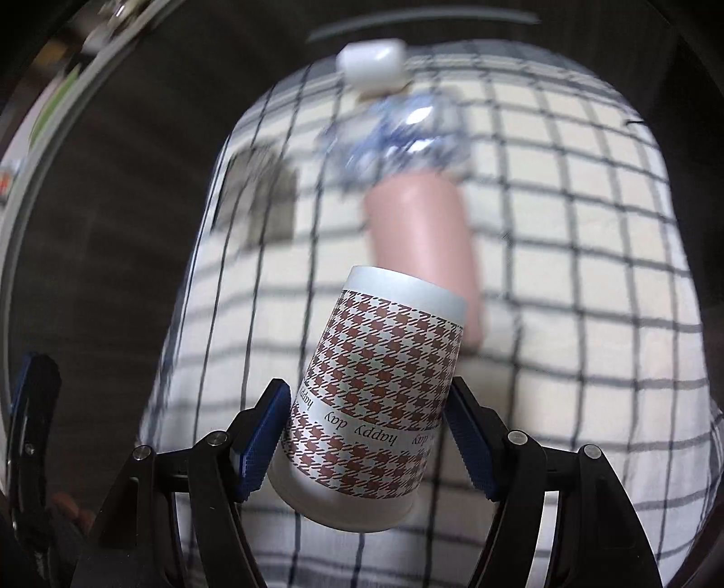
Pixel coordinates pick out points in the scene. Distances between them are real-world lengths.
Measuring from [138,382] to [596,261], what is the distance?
898 mm

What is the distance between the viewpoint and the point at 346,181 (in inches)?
9.88

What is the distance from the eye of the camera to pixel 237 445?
0.070 m

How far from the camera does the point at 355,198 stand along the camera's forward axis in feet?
0.810

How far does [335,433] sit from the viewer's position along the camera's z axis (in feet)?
0.281

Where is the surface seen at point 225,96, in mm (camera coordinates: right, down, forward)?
(-486, -742, 650)

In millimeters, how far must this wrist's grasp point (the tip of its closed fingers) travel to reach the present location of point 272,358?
146

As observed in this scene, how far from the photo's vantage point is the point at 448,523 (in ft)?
0.573

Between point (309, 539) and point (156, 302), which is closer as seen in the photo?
point (309, 539)

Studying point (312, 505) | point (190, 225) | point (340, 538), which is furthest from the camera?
point (190, 225)

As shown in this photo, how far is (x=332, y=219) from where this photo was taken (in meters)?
0.251

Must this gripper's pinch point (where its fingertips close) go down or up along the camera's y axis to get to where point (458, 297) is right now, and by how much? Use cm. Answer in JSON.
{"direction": "up", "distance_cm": 4.2}

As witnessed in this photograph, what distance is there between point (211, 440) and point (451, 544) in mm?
223

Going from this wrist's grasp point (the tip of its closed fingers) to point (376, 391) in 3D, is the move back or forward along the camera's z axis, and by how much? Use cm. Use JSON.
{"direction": "back", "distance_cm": 4.2}

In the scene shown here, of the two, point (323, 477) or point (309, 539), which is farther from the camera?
point (309, 539)

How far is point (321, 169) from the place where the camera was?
0.266 meters

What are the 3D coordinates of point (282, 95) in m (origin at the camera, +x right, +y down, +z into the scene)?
(-0.129, -0.333, 0.319)

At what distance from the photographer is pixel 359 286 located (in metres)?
0.101

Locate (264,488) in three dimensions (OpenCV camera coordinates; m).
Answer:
(-0.098, 0.171, 0.218)

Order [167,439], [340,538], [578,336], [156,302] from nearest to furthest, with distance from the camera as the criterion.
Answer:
[578,336] → [340,538] → [167,439] → [156,302]

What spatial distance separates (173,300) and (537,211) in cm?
83.5

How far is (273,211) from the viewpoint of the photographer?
27.4cm

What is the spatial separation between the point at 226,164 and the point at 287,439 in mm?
390

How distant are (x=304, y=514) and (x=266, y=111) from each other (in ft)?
1.521

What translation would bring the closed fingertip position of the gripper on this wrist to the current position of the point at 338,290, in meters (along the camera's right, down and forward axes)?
(-0.025, -0.055, 0.108)

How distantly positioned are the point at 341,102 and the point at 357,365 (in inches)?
13.27
